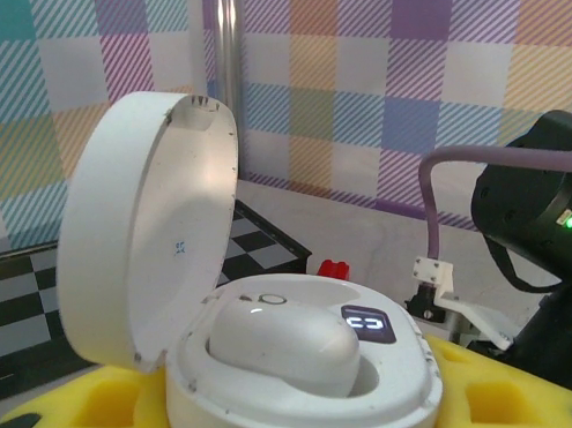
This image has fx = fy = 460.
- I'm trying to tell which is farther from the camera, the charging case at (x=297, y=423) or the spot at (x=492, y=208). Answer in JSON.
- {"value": "spot at (x=492, y=208)"}
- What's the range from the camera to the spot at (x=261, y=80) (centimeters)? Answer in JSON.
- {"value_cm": 82.0}
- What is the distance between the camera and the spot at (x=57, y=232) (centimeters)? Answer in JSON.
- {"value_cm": 61.0}
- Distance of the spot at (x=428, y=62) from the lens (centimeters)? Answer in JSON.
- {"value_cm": 66.4}
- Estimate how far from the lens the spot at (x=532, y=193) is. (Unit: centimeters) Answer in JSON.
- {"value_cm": 19.6}
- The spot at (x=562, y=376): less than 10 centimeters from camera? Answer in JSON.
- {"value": false}
